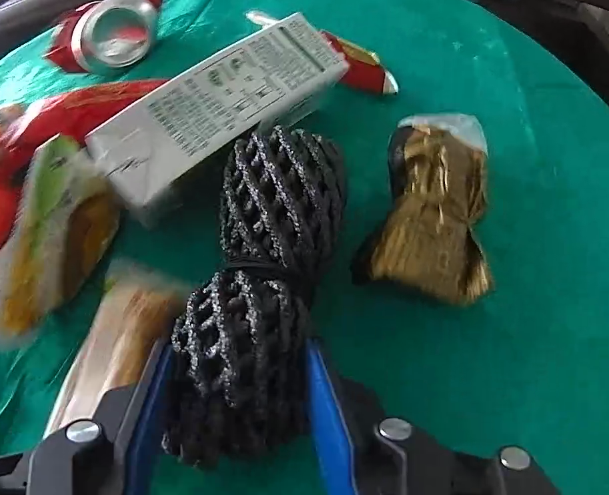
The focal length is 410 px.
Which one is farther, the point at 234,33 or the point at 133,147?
the point at 234,33

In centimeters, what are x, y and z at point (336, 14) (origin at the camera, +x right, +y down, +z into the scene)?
(3.2, -18.4, 29.0)

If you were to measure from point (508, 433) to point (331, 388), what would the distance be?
86 millimetres

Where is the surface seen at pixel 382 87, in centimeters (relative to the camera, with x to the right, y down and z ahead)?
(4.7, -9.0, 21.9)

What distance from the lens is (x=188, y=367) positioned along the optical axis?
0.107 m

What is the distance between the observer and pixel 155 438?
0.084m

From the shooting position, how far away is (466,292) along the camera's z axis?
142mm

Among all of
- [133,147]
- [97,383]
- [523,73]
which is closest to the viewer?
[97,383]

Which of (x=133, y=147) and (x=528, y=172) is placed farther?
(x=528, y=172)

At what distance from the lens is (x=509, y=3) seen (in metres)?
0.639

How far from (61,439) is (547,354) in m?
0.165

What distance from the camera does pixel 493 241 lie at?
170 mm

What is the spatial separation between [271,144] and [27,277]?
10.8cm

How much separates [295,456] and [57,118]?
0.665 ft

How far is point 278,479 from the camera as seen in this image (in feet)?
0.407

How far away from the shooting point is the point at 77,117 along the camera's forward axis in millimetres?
191

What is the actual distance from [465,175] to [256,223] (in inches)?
3.62

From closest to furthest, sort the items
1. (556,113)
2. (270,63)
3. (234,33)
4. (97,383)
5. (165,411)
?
(165,411) < (97,383) < (270,63) < (556,113) < (234,33)

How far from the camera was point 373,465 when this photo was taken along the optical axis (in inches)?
2.84

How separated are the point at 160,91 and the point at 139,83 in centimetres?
6.2

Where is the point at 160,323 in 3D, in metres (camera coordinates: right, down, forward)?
(-0.051, 0.027, 0.138)

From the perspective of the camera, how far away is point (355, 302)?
159mm

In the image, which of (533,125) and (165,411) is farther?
(533,125)
